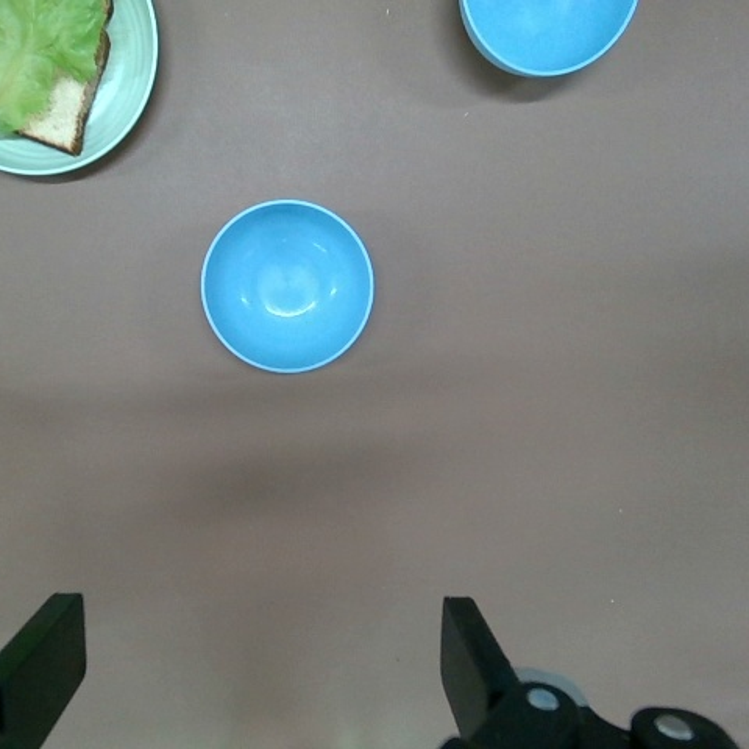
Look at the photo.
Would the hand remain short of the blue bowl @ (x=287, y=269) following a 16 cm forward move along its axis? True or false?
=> True.
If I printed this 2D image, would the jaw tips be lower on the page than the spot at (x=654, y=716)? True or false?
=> False.
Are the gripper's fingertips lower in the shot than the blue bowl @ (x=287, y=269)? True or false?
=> True.
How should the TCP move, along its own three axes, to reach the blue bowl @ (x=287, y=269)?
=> Left 0.4 cm; up 12.5 cm; forward 35.1 cm.
